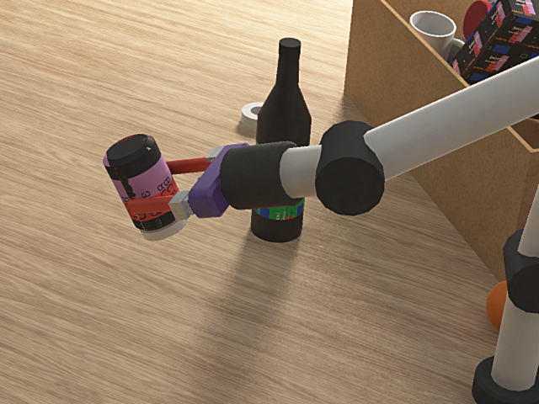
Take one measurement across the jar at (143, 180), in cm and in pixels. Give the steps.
Physical size ≈ 12.4 cm
Opposite edges: (122, 138), (171, 235)
Apparent size = √((171 - 122)² + (235 - 138)²) = 109 px
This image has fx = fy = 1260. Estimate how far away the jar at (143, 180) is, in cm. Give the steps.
Distance from the camera = focal length × physical size / apparent size = 1260 × 12.4 / 109 = 143.3 cm
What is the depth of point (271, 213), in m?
1.800
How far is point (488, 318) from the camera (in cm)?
166.4
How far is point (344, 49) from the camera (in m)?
2.381
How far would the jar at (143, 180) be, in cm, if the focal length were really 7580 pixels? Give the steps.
Distance from the camera = focal length × physical size / apparent size = 7580 × 12.4 / 109 = 862.3 cm
